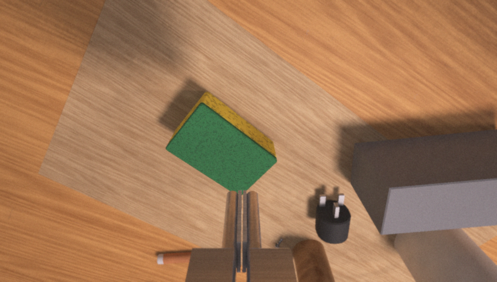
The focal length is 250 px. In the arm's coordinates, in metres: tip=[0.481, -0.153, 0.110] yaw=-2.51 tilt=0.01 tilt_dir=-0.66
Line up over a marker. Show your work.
Marker: at (173, 258)
Spot straight below the gripper: (244, 111)
Error right in the picture ≈ -0.095 m
Error up in the picture ≈ -0.215 m
Picture right, in the arm's axes = (cos(yaw), sin(yaw)) = (cos(-2.51), sin(-2.51)) = (-0.807, -0.590)
Picture up, in the arm's axes = (-sin(yaw), cos(yaw)) = (0.590, -0.807)
Move = error right × picture right + error up × picture up = -0.095 × (-0.807, -0.590) + (-0.215) × (0.590, -0.807) = (-0.050, 0.230) m
Target = tip + move = (0.481, -0.153) + (-0.050, 0.230) = (0.431, 0.077) m
Distance to move = √((-0.050)² + 0.230²) = 0.235 m
Lined up to begin with (within 0.02 m)? 0.235 ≥ 0.02, so no
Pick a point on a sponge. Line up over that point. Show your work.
Sponge: at (222, 145)
Spot straight below the gripper: (244, 111)
Error right in the picture ≈ -0.019 m
Error up in the picture ≈ -0.019 m
Picture right, in the arm's axes = (cos(yaw), sin(yaw)) = (cos(-2.51), sin(-2.51)) = (-0.807, -0.590)
Picture up, in the arm's axes = (-sin(yaw), cos(yaw)) = (0.590, -0.807)
Move = error right × picture right + error up × picture up = -0.019 × (-0.807, -0.590) + (-0.019) × (0.590, -0.807) = (0.004, 0.027) m
Target = tip + move = (0.481, -0.153) + (0.004, 0.027) = (0.485, -0.126) m
Distance to move = √(0.004² + 0.027²) = 0.027 m
Lined up to begin with (within 0.02 m)? 0.027 ≥ 0.02, so no
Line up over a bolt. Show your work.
Bolt: at (278, 244)
Spot straight below the gripper: (244, 111)
Error right in the picture ≈ 0.049 m
Error up in the picture ≈ -0.192 m
Picture right, in the arm's axes = (cos(yaw), sin(yaw)) = (cos(-2.51), sin(-2.51)) = (-0.807, -0.590)
Picture up, in the arm's axes = (-sin(yaw), cos(yaw)) = (0.590, -0.807)
Move = error right × picture right + error up × picture up = 0.049 × (-0.807, -0.590) + (-0.192) × (0.590, -0.807) = (-0.153, 0.126) m
Target = tip + move = (0.481, -0.153) + (-0.153, 0.126) = (0.328, -0.027) m
Distance to move = √((-0.153)² + 0.126²) = 0.198 m
Lined up to begin with (within 0.02 m)? 0.198 ≥ 0.02, so no
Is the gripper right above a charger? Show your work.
Charger: at (332, 220)
Spot straight below the gripper: (244, 111)
Error right in the picture ≈ 0.102 m
Error up in the picture ≈ -0.117 m
Picture right, in the arm's axes = (cos(yaw), sin(yaw)) = (cos(-2.51), sin(-2.51)) = (-0.807, -0.590)
Picture up, in the arm's axes = (-sin(yaw), cos(yaw)) = (0.590, -0.807)
Move = error right × picture right + error up × picture up = 0.102 × (-0.807, -0.590) + (-0.117) × (0.590, -0.807) = (-0.151, 0.034) m
Target = tip + move = (0.481, -0.153) + (-0.151, 0.034) = (0.330, -0.119) m
Distance to move = √((-0.151)² + 0.034²) = 0.155 m
Lined up (within 0.02 m)? 0.155 ≥ 0.02, so no
